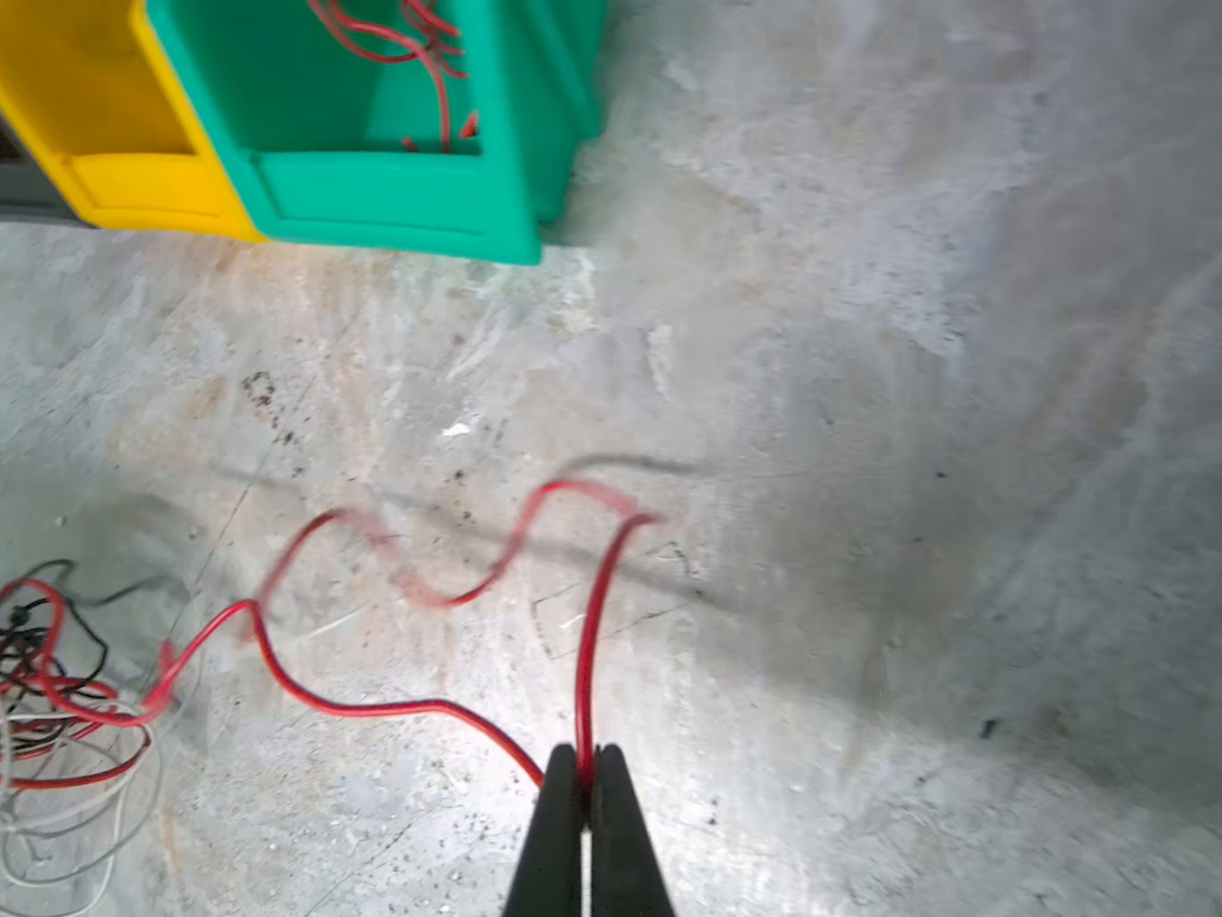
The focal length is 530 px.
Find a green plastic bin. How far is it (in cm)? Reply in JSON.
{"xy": [306, 113], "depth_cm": 19.8}
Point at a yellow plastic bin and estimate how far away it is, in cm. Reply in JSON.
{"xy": [69, 67], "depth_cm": 22.5}
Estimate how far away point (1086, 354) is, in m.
0.135
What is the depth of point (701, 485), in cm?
16.6
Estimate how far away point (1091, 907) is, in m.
0.124
